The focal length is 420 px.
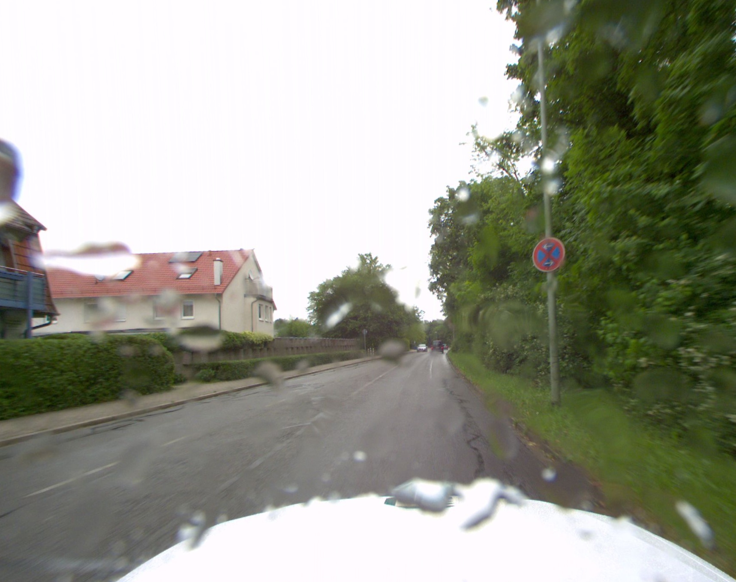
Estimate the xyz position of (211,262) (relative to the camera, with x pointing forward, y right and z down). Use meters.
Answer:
(36.61, -12.67, -2.14)

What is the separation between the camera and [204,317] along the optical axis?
3224 centimetres

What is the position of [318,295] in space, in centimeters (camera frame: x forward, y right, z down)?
(6069, -674, 93)

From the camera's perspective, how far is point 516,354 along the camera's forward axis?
12264mm

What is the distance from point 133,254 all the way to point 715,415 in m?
42.7

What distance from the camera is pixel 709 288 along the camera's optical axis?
14.2ft

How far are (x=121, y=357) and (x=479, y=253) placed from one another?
18.8m

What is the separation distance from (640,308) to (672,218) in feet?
4.73

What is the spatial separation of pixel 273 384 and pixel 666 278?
14.6m

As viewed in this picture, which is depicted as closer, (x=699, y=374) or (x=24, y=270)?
(x=699, y=374)

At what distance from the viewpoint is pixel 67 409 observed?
11456mm

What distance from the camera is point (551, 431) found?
5523 millimetres

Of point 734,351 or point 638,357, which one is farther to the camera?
point 638,357

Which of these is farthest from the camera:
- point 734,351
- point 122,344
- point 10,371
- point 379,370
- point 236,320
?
point 236,320

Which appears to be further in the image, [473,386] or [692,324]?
[473,386]

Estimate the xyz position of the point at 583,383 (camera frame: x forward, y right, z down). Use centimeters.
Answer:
(806, 450, 188)

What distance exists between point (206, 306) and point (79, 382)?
20584 millimetres

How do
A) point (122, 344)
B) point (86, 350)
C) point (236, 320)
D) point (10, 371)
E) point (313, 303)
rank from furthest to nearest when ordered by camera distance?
point (313, 303) → point (236, 320) → point (122, 344) → point (86, 350) → point (10, 371)

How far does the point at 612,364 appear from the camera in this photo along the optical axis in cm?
616

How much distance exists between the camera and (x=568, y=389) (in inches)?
312

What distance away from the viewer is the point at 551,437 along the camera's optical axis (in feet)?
17.5

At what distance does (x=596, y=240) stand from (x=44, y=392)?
43.0 feet

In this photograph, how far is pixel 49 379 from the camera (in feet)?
37.0
